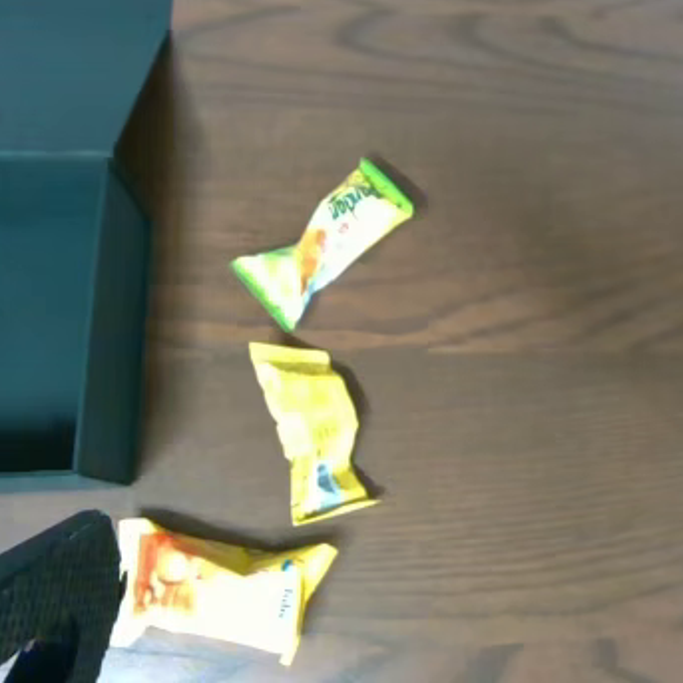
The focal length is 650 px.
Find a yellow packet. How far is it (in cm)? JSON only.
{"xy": [305, 393], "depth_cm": 38.5}
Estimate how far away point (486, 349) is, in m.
0.438
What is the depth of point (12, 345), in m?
0.403
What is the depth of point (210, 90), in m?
0.479
